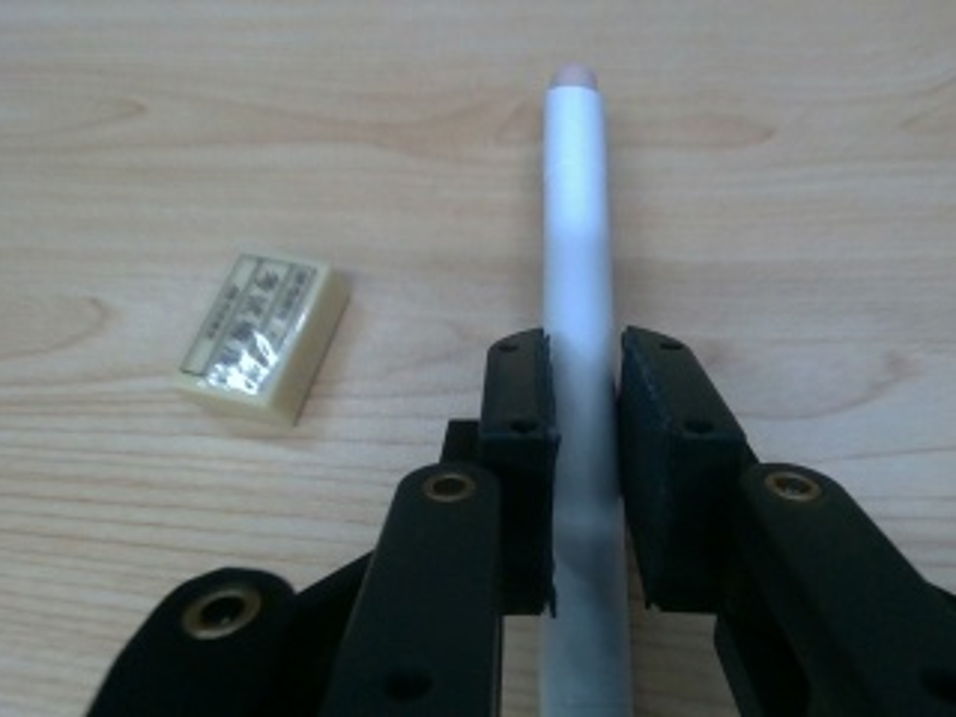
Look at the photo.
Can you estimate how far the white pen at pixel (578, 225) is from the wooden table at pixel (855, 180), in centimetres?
Straight line: 6.9 centimetres.
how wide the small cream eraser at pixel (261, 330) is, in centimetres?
Around 2.4 centimetres across.
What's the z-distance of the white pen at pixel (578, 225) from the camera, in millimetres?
117 millimetres or so.
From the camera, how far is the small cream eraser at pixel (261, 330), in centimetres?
12.5 centimetres, roughly.
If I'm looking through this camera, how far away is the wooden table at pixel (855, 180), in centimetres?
Estimated at 14.1 centimetres.
